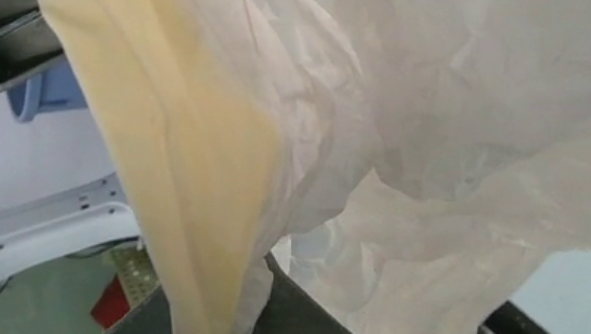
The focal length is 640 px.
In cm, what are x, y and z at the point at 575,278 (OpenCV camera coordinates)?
(17.0, 6.8, 40.8)

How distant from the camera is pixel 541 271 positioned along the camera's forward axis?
42.8 centimetres

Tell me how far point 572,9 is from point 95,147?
727 mm

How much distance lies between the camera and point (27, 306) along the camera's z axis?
990 mm

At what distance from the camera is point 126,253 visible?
1.06 metres

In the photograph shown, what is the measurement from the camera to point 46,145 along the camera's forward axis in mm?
885

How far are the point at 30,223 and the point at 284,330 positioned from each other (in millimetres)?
562

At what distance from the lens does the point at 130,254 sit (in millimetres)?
1060

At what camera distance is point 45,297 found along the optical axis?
1.03 metres

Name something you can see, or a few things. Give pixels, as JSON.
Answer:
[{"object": "yellowish film", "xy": [198, 147]}]

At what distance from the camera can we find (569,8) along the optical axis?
1.173 ft

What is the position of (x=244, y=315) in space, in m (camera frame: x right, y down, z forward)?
(-0.007, 0.020, 0.085)

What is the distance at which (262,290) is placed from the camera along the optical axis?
9.4 cm
